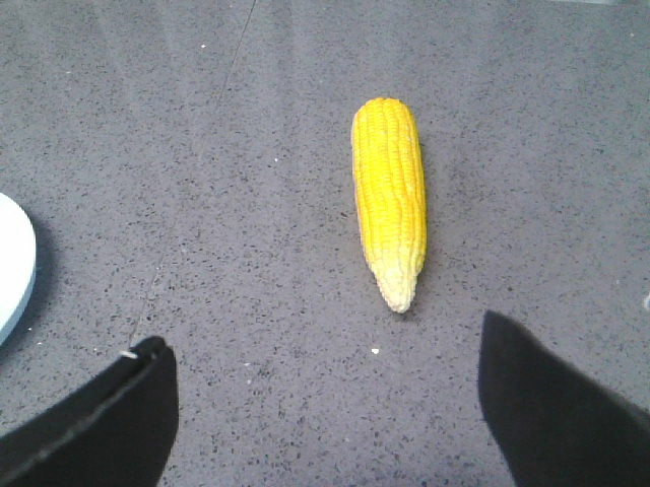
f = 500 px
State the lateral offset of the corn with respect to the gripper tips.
Right 4.0 centimetres.

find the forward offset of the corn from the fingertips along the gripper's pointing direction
Roughly 23.6 centimetres.

